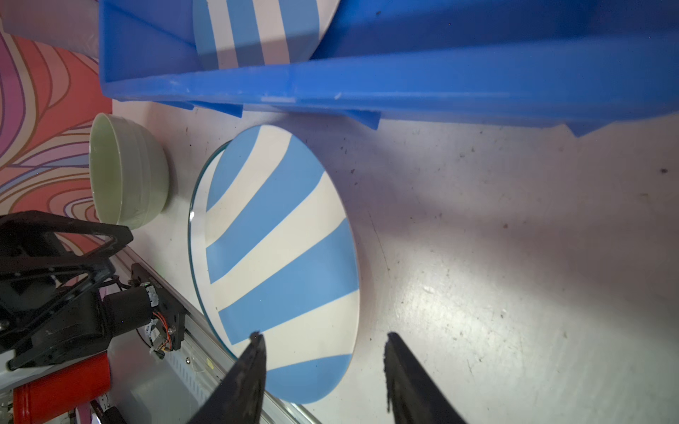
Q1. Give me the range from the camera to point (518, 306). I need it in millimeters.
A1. 132

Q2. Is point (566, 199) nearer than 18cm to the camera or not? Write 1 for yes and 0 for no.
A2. 1

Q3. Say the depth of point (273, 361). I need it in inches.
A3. 7.6

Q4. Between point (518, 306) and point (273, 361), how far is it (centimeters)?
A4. 17.5

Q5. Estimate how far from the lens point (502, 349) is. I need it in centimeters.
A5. 13.8

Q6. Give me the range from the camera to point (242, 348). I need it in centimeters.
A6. 22.0

